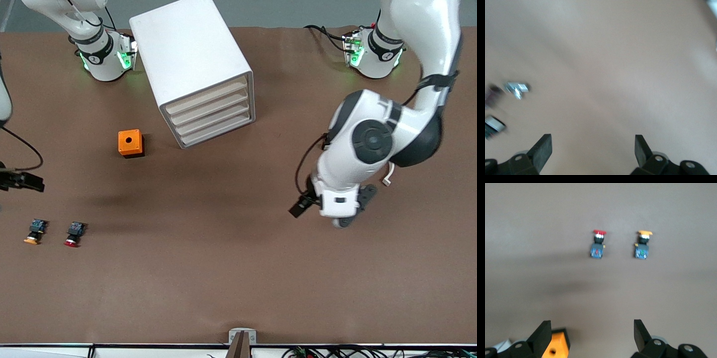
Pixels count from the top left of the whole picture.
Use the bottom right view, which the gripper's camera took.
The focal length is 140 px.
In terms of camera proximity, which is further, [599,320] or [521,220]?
[599,320]

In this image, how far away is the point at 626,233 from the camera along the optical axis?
414 millimetres

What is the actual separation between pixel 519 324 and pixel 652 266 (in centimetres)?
48.8

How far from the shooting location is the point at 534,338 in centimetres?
11.5

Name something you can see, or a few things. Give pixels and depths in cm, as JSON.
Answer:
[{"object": "cabinet", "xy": [555, 347], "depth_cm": 42.8}]

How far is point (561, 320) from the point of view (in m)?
0.478

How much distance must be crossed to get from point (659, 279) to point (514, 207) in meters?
0.486

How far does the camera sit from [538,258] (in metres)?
0.432

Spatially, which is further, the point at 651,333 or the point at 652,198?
the point at 651,333

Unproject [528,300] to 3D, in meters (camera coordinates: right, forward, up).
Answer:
(-0.245, 0.463, -0.099)

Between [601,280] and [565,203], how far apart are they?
249 mm

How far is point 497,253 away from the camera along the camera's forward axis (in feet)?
1.408

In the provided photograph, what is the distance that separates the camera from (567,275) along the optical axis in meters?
0.443

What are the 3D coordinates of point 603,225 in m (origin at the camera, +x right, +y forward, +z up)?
(0.005, 0.410, 0.133)

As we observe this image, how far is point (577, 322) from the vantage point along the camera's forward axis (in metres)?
0.479

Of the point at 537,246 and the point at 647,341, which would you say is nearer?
the point at 647,341

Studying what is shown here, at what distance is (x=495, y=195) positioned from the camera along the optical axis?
39.3cm

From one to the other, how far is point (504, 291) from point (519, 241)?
6.86 inches
